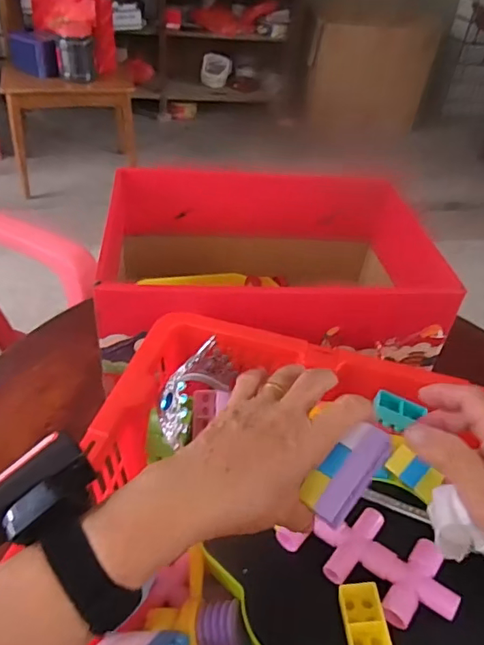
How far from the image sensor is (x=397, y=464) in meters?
0.409

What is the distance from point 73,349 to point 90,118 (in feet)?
6.146

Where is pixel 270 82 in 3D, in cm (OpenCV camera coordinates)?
(13.5, -114.8, 242.0)

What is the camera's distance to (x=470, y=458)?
0.292 meters

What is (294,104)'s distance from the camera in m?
2.420

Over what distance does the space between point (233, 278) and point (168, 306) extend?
0.246 meters

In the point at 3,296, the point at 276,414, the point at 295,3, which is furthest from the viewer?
the point at 295,3

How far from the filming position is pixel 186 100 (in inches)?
91.08

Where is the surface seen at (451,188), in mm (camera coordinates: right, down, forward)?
(903, -577, 2177)

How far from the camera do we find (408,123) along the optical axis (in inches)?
89.64

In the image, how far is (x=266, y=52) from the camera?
7.672 feet

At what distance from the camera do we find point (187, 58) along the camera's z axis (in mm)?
2275

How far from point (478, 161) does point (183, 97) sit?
137.9cm

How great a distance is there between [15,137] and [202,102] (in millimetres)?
1057

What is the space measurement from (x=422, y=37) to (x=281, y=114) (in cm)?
68.6

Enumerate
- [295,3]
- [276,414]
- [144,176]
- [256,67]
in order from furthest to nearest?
[256,67]
[295,3]
[144,176]
[276,414]

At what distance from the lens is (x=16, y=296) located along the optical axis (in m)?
1.442

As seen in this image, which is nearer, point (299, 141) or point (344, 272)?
point (344, 272)

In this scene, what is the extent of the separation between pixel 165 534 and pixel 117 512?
0.029m

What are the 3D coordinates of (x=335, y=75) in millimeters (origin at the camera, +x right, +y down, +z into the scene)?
(412, -1095, 2239)

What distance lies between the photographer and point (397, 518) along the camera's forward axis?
370 millimetres

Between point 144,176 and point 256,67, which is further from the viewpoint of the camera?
point 256,67

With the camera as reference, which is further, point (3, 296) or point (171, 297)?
point (3, 296)
